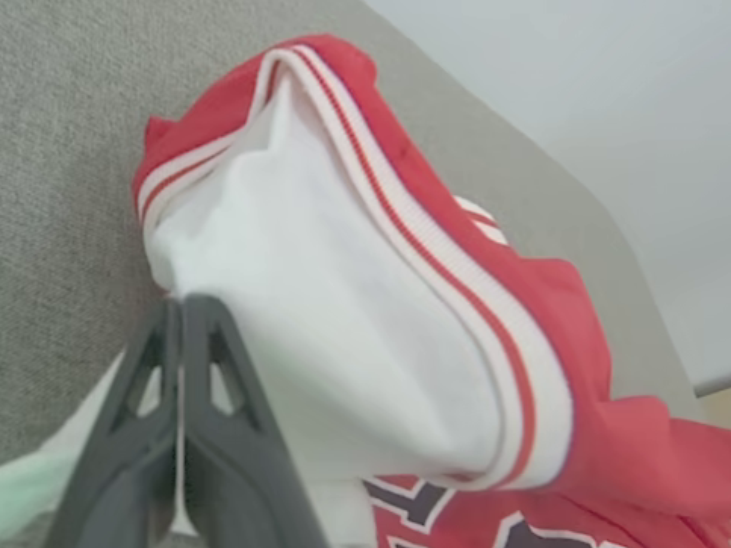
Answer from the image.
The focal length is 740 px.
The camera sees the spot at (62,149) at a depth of 18.6 cm.
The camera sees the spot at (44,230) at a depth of 17.0 cm.
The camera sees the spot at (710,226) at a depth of 101.4 cm.
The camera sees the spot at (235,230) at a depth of 12.4 cm.
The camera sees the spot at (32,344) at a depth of 15.6 cm.
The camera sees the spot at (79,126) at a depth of 19.4 cm.
